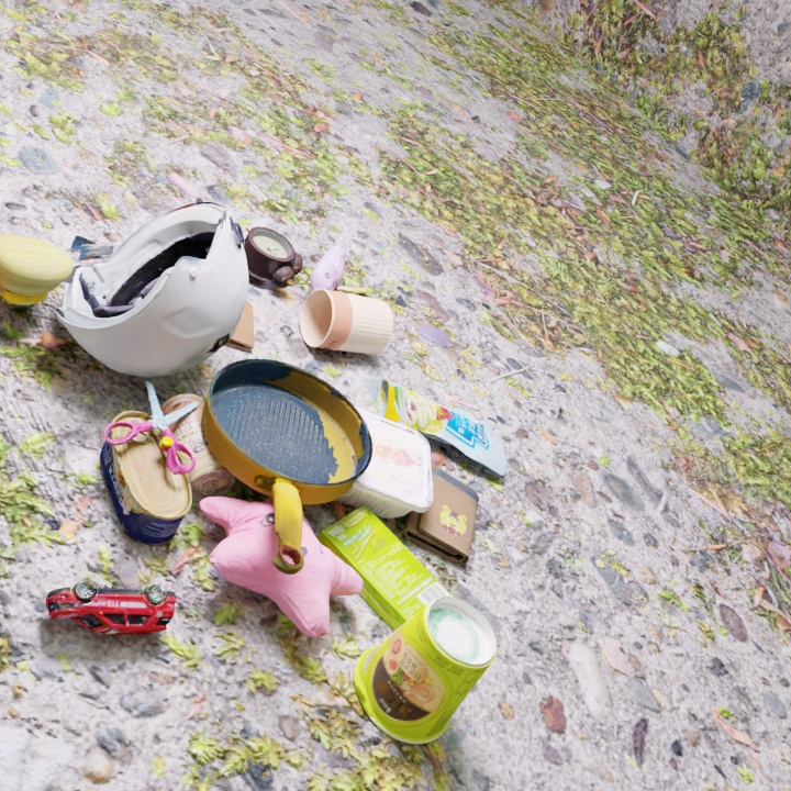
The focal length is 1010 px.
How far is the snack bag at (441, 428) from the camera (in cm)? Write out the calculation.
Edge pixels: (379, 391), (506, 457)
True span ≈ 19.5 cm
Apparent span = √((506 - 379)² + (457 - 391)²) = 143 px
Distance = focal length × true span / apparent span = 1010 × 19.5 / 143 = 137.7 cm
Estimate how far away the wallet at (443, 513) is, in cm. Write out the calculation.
Edge pixels: (464, 484), (432, 548)
True span ≈ 8.7 cm
Apparent span = √((464 - 432)² + (548 - 484)²) = 72 px
Distance = focal length × true span / apparent span = 1010 × 8.7 / 72 = 122.0 cm
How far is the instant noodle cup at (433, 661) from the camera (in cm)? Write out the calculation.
Edge pixels: (466, 602), (378, 728)
True span ≈ 15.2 cm
Apparent span = √((466 - 378)² + (728 - 602)²) = 154 px
Distance = focal length × true span / apparent span = 1010 × 15.2 / 154 = 99.7 cm
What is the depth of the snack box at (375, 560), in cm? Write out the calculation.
Edge pixels: (346, 515), (416, 612)
True span ≈ 13.4 cm
Apparent span = √((416 - 346)² + (612 - 515)²) = 120 px
Distance = focal length × true span / apparent span = 1010 × 13.4 / 120 = 112.8 cm
